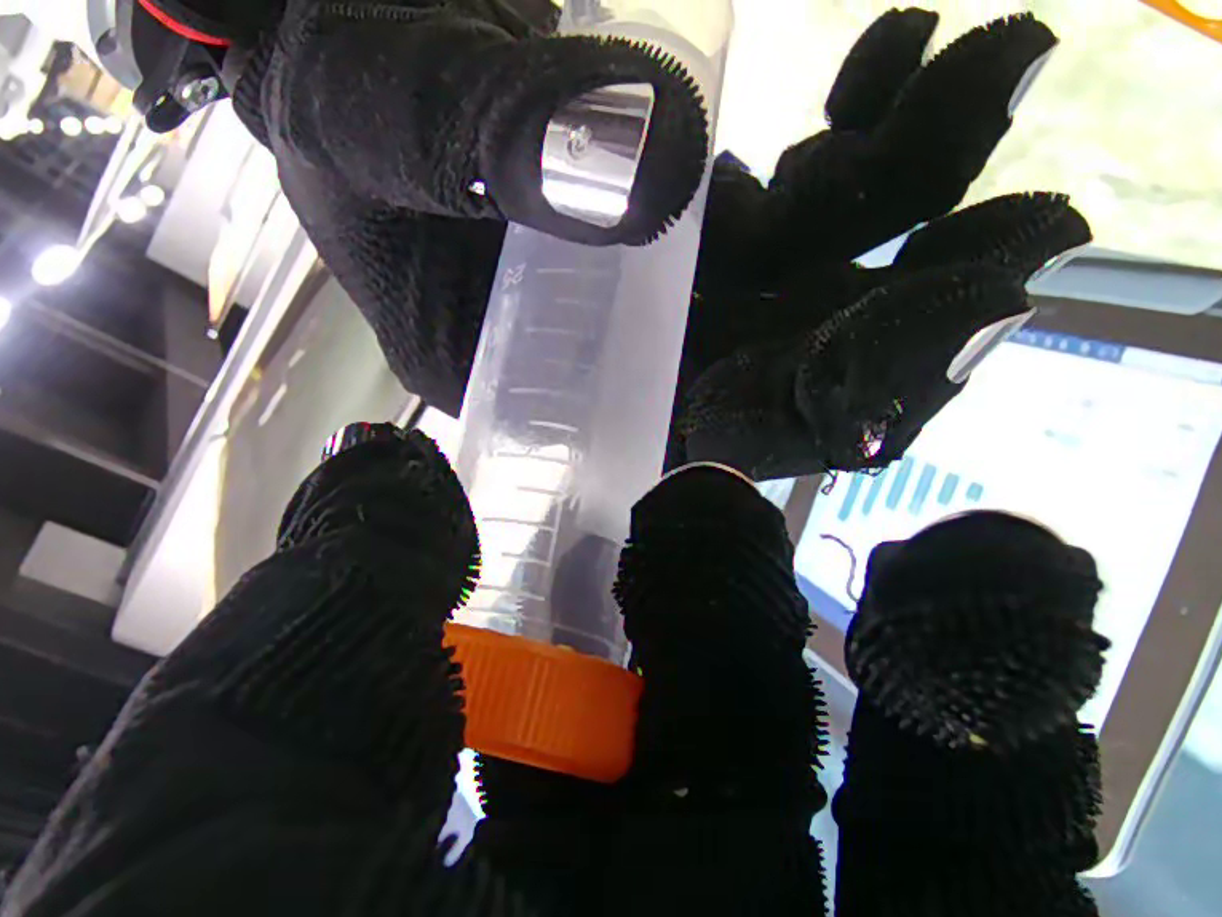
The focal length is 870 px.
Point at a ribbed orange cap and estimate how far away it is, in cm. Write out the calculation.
Pixel: (548, 692)
Endpoints: (522, 762), (550, 645)
Size in the image = √((550 - 522)² + (762 - 645)²) = 120 px
Physical size ≈ 1.5 cm
Depth = focal length · physical size / size in the image = 870 · 1.5 / 120 = 10.9 cm
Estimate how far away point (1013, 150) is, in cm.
51.1
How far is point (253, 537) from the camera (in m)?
1.725
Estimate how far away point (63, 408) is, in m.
4.041
